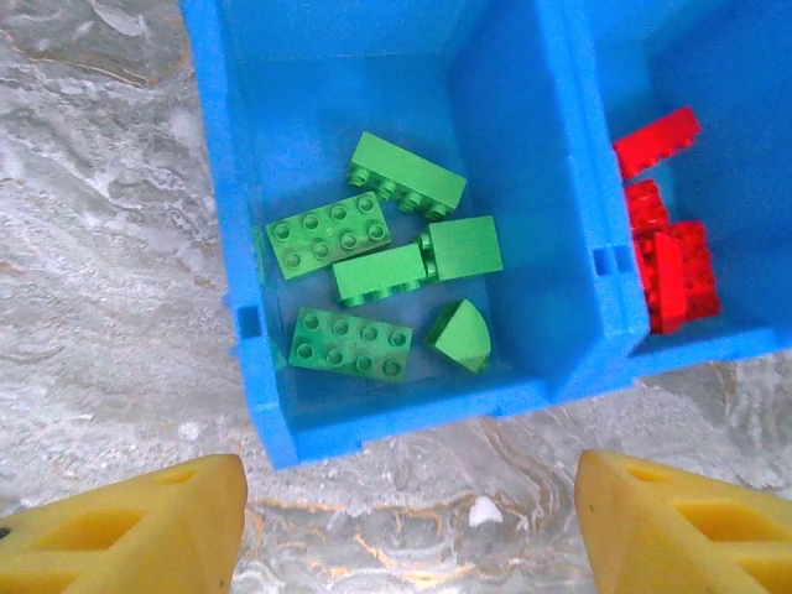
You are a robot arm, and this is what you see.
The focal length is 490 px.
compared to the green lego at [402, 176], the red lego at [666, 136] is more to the right in this shot.
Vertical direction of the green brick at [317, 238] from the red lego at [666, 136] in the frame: down
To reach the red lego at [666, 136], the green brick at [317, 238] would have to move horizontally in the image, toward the right.
